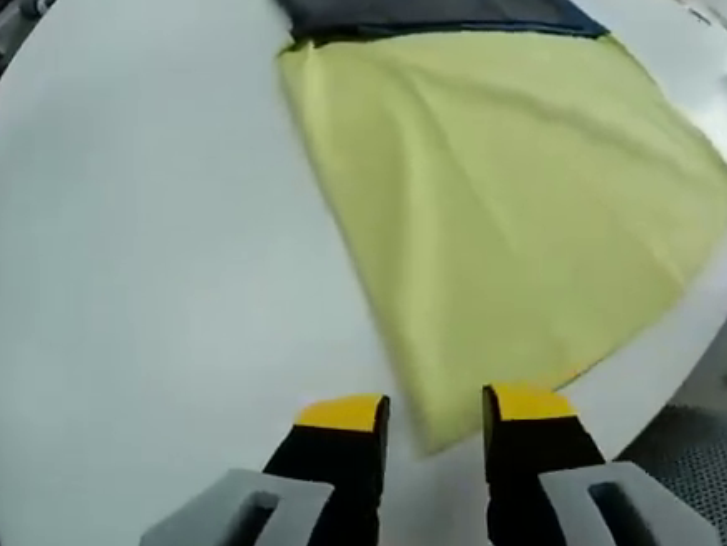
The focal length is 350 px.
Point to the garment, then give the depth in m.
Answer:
(506, 167), 0.168 m

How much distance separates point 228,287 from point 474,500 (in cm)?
12.9

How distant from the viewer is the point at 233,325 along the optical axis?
0.14m

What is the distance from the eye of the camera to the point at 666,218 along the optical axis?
6.42 inches

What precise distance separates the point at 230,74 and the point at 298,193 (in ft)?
0.37

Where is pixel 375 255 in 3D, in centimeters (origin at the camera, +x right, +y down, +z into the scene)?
(0.5, -0.7, 14.7)

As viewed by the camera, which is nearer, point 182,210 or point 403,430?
point 403,430

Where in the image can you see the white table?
[108,250]

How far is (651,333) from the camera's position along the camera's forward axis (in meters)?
0.14

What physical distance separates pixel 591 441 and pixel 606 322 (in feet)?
0.31

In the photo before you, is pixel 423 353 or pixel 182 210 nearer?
pixel 423 353

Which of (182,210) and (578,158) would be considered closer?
(182,210)

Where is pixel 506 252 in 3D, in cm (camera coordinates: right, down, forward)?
(6.4, -0.9, 15.0)

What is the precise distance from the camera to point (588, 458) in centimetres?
6.2

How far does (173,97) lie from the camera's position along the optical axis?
18.3cm

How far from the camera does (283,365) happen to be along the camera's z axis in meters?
0.13

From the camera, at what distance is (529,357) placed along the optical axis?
13.2 cm

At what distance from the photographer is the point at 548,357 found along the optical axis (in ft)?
0.43

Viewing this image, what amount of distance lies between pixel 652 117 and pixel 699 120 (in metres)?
0.11
